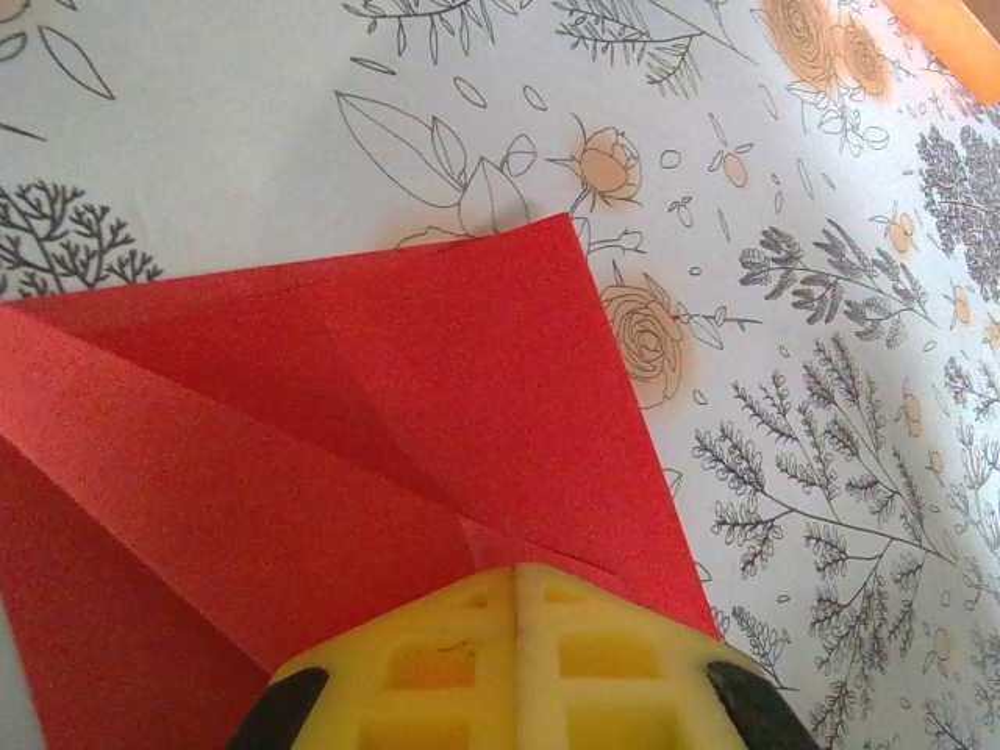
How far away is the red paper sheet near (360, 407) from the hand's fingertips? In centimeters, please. ~3.8 centimetres
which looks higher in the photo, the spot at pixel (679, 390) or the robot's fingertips the spot at pixel (679, 390)
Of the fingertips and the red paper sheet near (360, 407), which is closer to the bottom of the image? the fingertips
